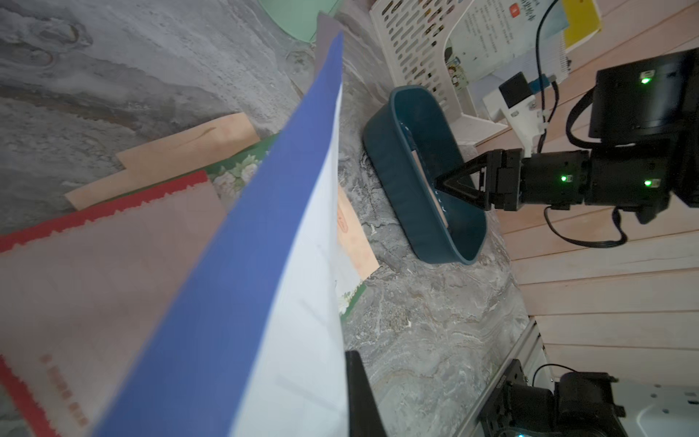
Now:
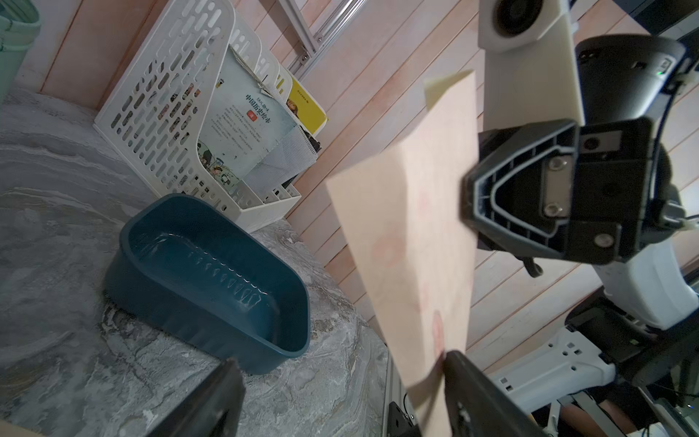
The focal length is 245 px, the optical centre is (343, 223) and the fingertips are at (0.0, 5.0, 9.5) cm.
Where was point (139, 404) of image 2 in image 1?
[370, 219]
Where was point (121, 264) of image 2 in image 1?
[378, 123]
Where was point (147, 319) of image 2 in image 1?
[379, 175]
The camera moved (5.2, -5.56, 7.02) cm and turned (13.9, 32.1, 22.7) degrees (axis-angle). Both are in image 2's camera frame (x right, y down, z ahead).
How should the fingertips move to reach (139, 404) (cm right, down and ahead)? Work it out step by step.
Match in image 1: (370, 219)
Lens distortion: small, but non-square pixels can throw off triangulation
Estimated depth ≈ 20.8 cm
Right of the camera ≈ -17.4 cm
Down from the camera ≈ 14.5 cm
From the fingertips = (right, down, depth) − fingertips = (-17.4, 14.5, 20.8) − (0.0, 5.0, 9.5) = (-17.4, 9.5, 11.3) cm
Between the fingers? no
